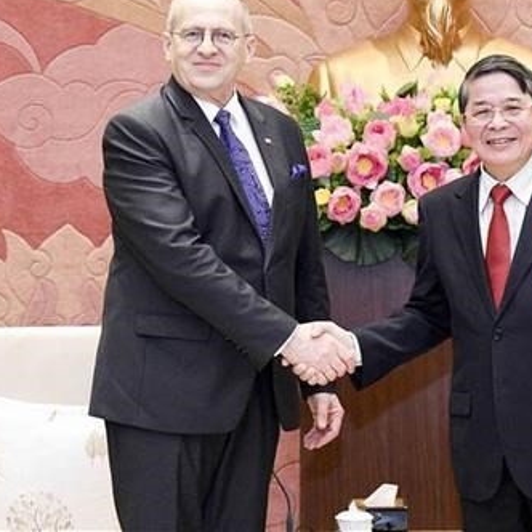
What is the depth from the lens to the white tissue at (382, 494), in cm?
252.0
